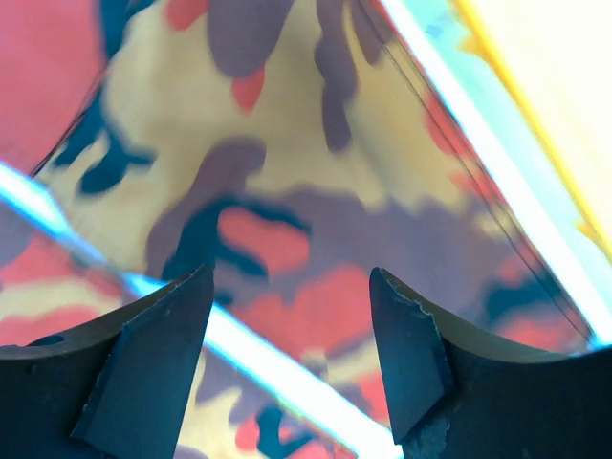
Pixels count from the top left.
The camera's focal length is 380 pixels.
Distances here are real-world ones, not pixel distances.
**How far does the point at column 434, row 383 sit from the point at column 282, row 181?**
around 6 in

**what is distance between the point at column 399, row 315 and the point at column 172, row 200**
around 6 in

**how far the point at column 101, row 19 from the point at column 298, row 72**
around 3 in

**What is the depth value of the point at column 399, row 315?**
around 4 in

